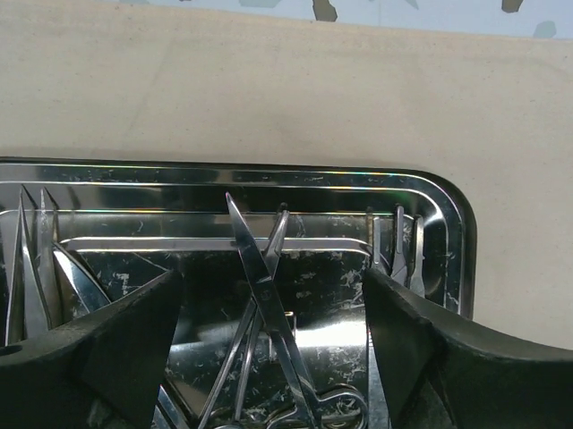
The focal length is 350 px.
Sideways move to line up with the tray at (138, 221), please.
6.1 centimetres to the left
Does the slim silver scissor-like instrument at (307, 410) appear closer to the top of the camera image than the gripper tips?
No
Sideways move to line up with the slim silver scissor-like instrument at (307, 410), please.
1.5 centimetres to the right
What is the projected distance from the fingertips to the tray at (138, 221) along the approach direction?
Around 2.3 centimetres
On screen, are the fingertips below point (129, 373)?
No
